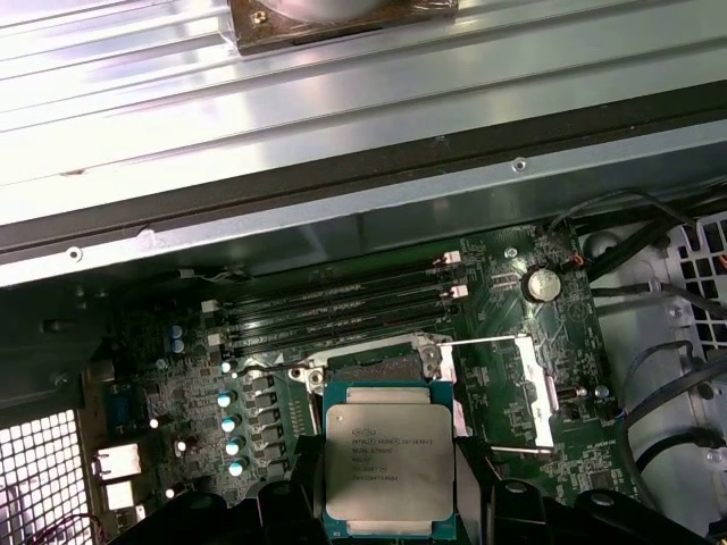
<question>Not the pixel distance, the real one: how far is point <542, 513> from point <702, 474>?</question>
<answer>26.3 centimetres</answer>
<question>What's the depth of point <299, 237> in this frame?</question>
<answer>20.1 centimetres</answer>
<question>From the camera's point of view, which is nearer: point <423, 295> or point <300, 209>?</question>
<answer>point <300, 209></answer>
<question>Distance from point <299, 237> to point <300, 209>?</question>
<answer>6.7 centimetres</answer>
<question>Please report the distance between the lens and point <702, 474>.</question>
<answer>27.9 centimetres</answer>
